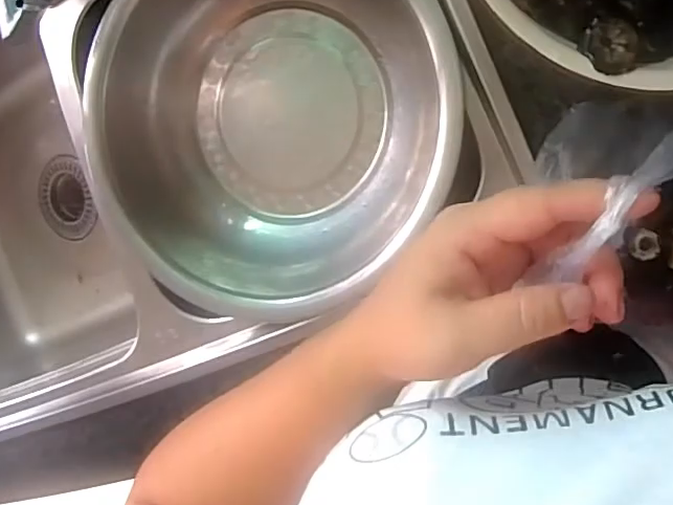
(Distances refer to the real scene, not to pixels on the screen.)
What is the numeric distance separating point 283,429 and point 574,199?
177mm

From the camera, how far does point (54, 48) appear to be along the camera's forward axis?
1.760 feet

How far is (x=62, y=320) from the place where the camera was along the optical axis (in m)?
0.800

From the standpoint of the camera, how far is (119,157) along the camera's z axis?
1.784ft

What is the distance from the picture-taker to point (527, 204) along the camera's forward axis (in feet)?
0.769

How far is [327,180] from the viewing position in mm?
585

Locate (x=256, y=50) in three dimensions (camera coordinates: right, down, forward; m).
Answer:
(-0.080, -0.181, 0.578)

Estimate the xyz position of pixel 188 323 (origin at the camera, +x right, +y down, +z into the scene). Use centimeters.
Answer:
(-13.2, 6.5, 55.4)

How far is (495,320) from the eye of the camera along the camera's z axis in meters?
0.231

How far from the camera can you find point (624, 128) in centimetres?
38.4

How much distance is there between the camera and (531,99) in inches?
17.66

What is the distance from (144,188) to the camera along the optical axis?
0.557 m

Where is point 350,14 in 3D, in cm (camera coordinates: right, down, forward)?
(0.7, -20.5, 53.8)
